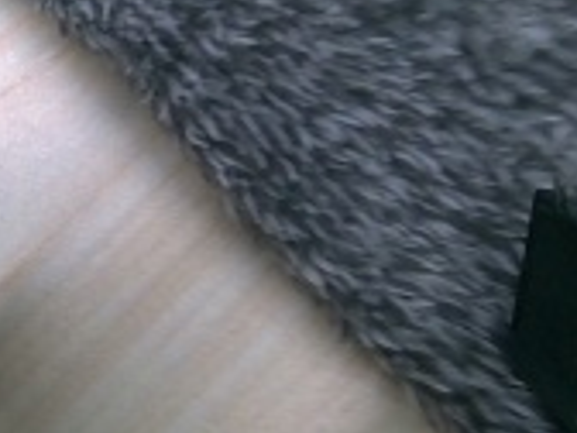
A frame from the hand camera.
what is distance of the towel near 499,1 to the camera
I need it in inches. Return JSON. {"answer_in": 4.3}
what is distance of the surface at 561,297 to the camera
I need it in inches. Return JSON. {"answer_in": 3.4}
what is distance of the surface at 492,125 to the camera
I need it in inches. Return JSON. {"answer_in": 3.9}
what is distance of the surface at 73,22 to the camera
I need it in inches. Return JSON. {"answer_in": 4.5}
what is distance of the surface at 266,108 to the camera
I need it in inches. Return JSON. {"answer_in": 4.4}
what is distance of the surface at 211,403 to the camera
I need it in inches. Return JSON. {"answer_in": 4.2}
How far does the surface at 279,252 lie from the point of view of this shot (inches)? Return JSON. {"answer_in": 4.3}
Quick check: how far is the surface at 492,125 from the surface at 558,359 (inches)? Return JSON. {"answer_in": 1.2}
